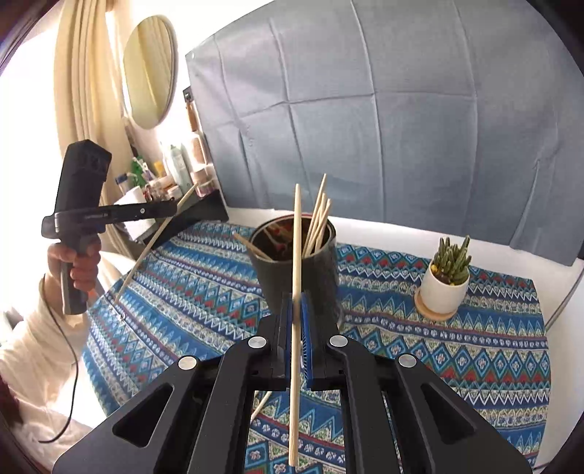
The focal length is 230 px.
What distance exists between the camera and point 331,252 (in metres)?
0.243

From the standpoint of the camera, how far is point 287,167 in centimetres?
58.4

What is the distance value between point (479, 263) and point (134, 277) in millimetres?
938

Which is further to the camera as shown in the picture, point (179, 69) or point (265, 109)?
point (179, 69)

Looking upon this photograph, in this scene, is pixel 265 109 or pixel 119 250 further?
pixel 119 250

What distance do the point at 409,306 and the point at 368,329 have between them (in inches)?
3.40

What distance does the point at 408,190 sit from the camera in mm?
436

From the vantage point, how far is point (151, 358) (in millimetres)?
316

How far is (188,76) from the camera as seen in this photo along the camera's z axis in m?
0.560

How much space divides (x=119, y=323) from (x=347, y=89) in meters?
0.734

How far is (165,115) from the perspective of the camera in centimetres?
73.3

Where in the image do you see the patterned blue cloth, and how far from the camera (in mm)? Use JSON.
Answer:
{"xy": [456, 350], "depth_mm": 234}

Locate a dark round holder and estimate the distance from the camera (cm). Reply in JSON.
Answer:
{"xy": [320, 278], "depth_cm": 24.6}

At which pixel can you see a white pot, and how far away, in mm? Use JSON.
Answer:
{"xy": [447, 277], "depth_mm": 268}

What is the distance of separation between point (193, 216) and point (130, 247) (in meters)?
0.542

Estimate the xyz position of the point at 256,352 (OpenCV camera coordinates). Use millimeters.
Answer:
(-13, 40, 76)

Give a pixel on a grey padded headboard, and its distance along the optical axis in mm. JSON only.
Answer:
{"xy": [402, 109], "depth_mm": 345}

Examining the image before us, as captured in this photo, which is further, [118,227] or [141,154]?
[141,154]

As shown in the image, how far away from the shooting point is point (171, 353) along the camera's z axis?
12.84 inches

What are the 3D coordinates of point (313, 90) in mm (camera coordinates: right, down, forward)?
(49, -339, 417)

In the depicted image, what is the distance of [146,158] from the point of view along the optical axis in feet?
3.177
